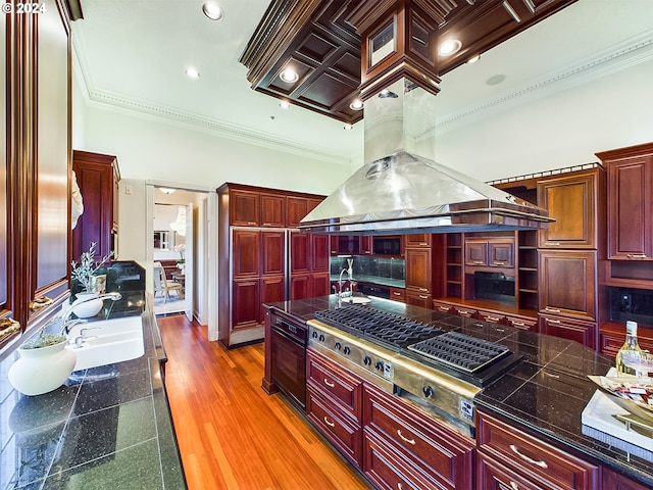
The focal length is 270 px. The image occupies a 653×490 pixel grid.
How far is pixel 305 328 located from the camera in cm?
224

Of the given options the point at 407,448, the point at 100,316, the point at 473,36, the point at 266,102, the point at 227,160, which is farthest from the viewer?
the point at 227,160

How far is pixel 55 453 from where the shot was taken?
2.58 ft

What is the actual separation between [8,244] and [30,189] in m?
0.17

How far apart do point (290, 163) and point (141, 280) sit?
317 centimetres

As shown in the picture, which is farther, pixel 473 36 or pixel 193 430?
pixel 193 430

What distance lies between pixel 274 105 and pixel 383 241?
9.27 ft

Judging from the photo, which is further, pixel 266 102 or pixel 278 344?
pixel 266 102

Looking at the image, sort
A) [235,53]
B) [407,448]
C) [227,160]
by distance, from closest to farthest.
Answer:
[407,448] < [235,53] < [227,160]

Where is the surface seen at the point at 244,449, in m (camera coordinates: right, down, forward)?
(-0.63, 1.58, 2.08)

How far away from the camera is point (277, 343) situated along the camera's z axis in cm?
267

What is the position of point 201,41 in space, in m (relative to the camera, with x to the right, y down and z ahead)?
(-1.16, -1.89, 2.51)

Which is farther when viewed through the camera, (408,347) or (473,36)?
(473,36)

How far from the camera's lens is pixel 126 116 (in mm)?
3648

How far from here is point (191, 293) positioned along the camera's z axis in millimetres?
5566

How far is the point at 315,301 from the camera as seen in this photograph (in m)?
2.91

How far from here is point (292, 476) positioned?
6.04ft

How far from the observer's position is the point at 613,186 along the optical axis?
2.51 metres

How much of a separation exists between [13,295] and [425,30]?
2.29 meters

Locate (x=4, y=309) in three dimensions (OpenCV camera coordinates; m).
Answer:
(-0.66, 0.13, 0.55)

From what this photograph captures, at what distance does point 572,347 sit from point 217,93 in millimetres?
4207

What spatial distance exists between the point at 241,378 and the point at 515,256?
3533 mm

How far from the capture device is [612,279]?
2.60 m
